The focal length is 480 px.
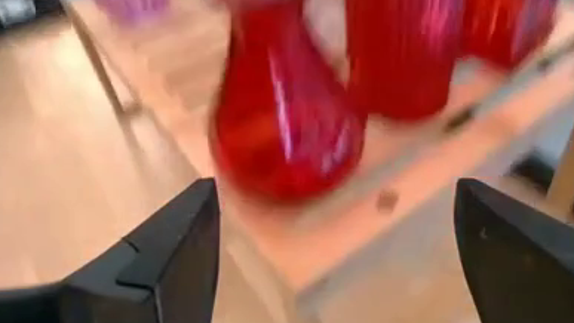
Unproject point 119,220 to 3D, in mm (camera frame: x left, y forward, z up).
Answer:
(151, 441, -52)

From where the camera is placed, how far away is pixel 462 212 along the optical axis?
4.01 inches

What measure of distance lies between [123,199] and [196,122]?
23.1cm

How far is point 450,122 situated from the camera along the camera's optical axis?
0.779 ft

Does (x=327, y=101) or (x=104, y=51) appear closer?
(x=327, y=101)

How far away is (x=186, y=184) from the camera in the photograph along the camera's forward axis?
0.460 metres

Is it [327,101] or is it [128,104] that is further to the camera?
[128,104]

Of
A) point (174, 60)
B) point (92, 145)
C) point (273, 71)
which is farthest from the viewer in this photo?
point (92, 145)

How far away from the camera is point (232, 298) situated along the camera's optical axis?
1.226 ft

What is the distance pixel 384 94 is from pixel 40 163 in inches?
16.18

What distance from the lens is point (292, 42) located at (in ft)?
0.594

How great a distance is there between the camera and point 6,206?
0.469 meters

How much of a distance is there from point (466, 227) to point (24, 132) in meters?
0.558

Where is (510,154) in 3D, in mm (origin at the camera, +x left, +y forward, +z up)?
(-111, 236, 3)

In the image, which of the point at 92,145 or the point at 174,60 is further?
the point at 92,145

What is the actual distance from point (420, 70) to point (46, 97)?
1.675ft

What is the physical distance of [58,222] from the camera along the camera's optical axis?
447 mm

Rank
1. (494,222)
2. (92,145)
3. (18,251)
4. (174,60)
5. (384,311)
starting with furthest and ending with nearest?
(92,145) > (18,251) > (384,311) > (174,60) > (494,222)

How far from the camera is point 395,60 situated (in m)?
0.216

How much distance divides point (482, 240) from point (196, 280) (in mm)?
54

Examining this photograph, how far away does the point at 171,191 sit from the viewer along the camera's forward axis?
1.492 ft

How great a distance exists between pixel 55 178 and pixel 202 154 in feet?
1.019

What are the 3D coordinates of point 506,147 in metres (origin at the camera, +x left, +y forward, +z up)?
(-0.105, 0.228, 0.007)
